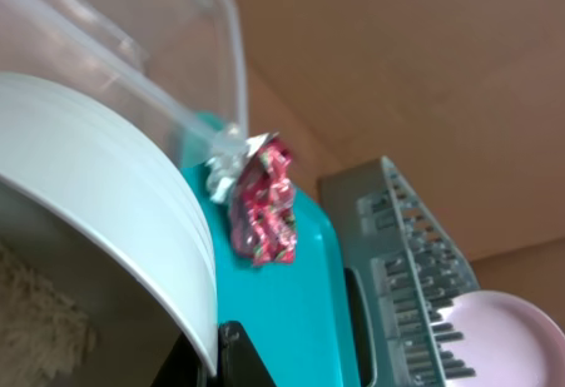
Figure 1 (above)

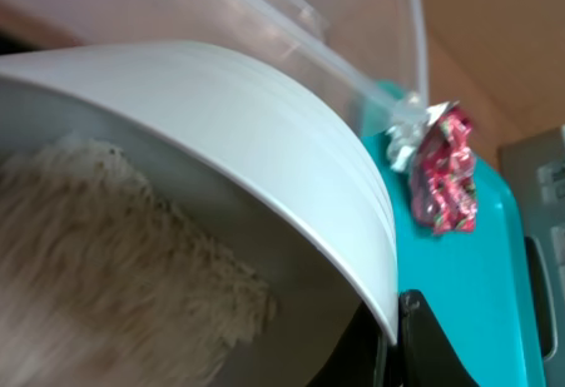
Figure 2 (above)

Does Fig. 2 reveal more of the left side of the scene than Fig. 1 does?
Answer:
yes
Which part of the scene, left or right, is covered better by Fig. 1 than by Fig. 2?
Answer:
right
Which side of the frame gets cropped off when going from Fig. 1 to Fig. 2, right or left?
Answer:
right
